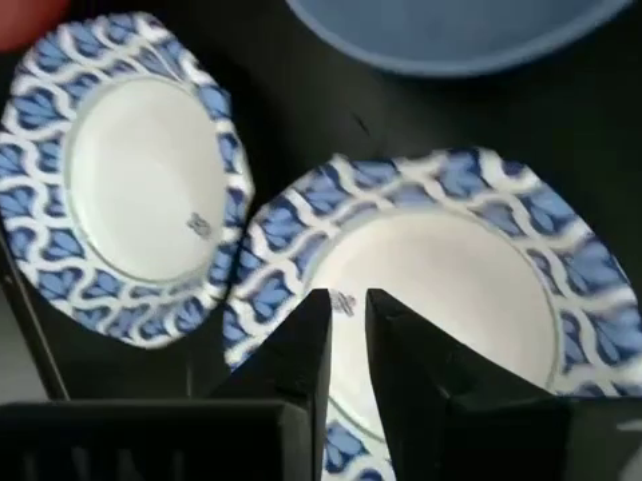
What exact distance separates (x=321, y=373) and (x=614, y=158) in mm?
168

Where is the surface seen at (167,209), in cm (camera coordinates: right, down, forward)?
(-9.2, -1.9, 26.0)

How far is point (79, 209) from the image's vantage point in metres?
0.28

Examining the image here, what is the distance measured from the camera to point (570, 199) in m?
0.19

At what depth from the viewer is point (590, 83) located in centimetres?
17.8

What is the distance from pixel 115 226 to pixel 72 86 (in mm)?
87

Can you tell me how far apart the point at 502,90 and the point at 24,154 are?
0.28 m

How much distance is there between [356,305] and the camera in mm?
224

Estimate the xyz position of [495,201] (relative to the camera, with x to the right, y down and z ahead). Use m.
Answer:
(0.069, -0.016, 0.173)

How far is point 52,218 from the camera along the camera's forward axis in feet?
0.91

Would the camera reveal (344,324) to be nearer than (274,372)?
No

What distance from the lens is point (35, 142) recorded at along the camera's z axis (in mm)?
270

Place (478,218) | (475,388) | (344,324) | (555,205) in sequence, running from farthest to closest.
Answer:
(344,324), (478,218), (555,205), (475,388)

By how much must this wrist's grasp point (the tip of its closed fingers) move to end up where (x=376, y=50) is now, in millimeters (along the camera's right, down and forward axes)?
(10, -83, 38)

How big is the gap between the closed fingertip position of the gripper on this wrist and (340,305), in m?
0.12

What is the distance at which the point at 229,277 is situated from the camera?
0.727ft

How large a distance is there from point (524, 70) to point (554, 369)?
12.8cm

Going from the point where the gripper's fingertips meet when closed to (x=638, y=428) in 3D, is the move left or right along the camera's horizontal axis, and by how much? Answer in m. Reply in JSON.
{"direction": "right", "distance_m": 0.018}

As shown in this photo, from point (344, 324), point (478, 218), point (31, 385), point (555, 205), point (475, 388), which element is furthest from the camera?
point (31, 385)

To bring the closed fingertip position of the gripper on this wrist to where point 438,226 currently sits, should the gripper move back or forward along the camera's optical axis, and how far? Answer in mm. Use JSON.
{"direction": "forward", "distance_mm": 94}

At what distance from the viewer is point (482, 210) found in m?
0.18

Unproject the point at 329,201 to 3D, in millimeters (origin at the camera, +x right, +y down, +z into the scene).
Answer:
(4, -19, 206)

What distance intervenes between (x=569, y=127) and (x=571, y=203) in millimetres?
32

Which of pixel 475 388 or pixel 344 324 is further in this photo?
pixel 344 324

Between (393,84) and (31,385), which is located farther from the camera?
(31,385)

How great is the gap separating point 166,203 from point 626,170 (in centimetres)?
23.2

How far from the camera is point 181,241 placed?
0.26 meters
